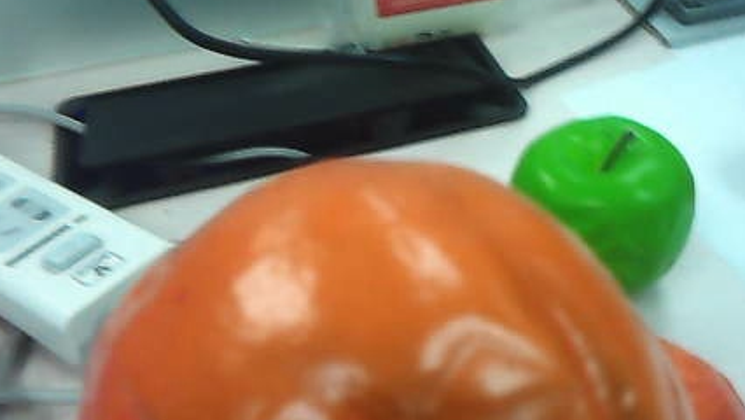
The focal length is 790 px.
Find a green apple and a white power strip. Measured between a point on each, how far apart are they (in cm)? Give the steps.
Green apple: pixel (609, 175), depth ≈ 31.8 cm
White power strip: pixel (21, 242), depth ≈ 33.6 cm
Gap across the image ≈ 24.6 cm
Depth gap = 33.6 - 31.8 = 1.8 cm
Straight-line distance = √(gap across the image² + depth gap²) = √(24.6² + 1.8²) = 24.7 cm
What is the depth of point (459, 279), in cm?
7.6
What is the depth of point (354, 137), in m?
0.450
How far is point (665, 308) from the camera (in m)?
0.357
